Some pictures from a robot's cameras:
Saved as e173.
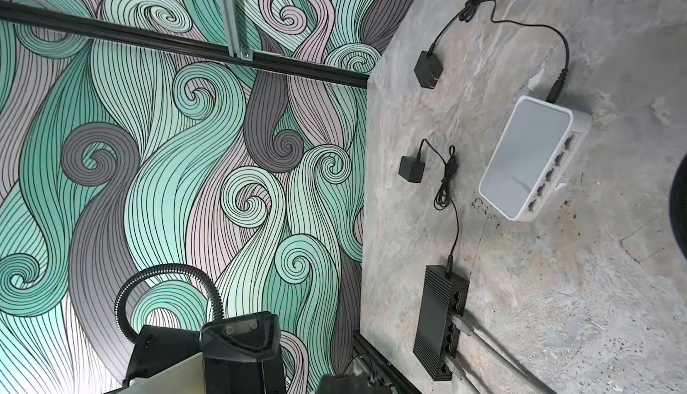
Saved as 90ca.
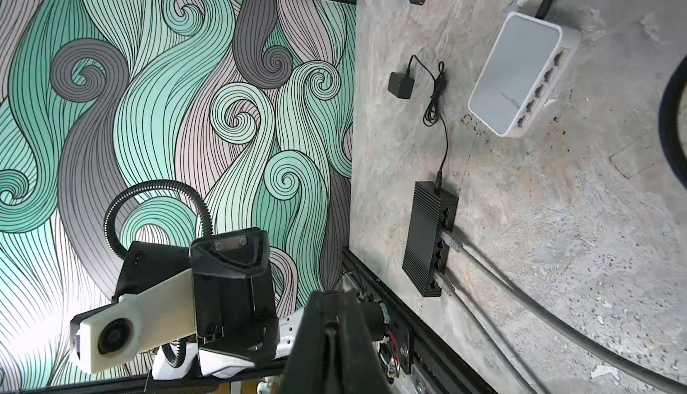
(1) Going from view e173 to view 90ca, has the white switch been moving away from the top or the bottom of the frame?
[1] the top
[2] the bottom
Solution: 2
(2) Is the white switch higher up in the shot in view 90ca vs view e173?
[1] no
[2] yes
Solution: 2
